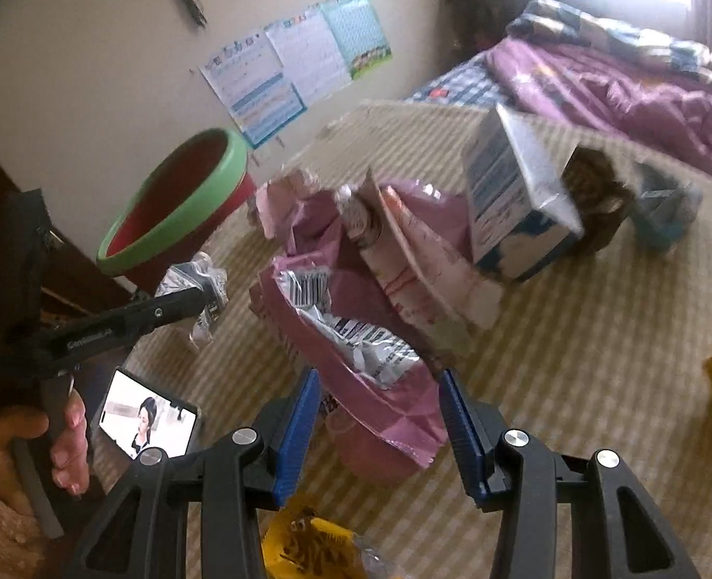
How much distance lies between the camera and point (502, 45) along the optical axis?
1.049 meters

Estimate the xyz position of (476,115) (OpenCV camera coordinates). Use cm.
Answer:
(11.8, -17.6, 27.5)

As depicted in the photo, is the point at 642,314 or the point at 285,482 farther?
the point at 642,314

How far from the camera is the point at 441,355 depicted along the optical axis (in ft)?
0.502

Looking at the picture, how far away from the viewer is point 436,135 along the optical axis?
280 mm

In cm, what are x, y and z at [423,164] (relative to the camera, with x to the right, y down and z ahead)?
(5.7, -10.8, 26.0)

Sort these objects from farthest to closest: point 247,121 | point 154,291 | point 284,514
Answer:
point 247,121, point 154,291, point 284,514

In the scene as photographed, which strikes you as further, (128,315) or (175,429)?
(175,429)

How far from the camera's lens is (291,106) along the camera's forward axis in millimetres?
1545

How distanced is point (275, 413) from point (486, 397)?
0.348 feet

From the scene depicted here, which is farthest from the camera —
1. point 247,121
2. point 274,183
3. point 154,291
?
point 247,121

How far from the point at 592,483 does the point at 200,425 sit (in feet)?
0.732

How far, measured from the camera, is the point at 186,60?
105.3cm

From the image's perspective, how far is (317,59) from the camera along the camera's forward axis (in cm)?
148.5

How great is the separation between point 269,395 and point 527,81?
1.226m

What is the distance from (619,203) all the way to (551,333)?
0.085m

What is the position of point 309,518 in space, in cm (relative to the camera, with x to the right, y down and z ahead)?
(-2.2, 10.0, 11.5)

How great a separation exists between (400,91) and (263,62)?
1.061 m

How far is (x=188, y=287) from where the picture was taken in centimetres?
19.4

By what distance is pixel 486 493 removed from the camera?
0.194ft

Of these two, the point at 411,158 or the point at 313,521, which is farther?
the point at 411,158

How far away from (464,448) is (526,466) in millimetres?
20

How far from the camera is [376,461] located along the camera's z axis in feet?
0.384
